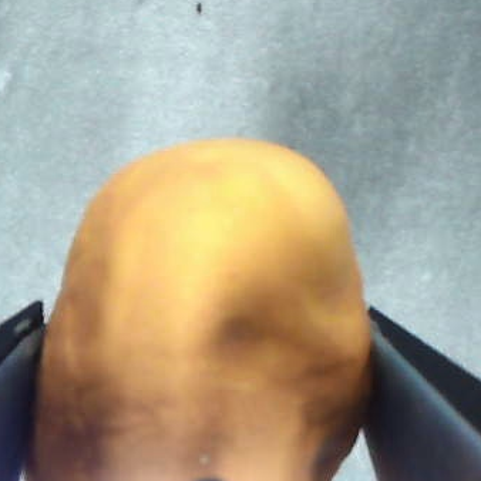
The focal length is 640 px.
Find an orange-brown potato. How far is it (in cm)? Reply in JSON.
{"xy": [208, 345], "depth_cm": 8.8}
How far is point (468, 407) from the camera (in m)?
0.090
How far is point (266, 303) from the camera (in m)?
0.092
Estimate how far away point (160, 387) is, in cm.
8.7
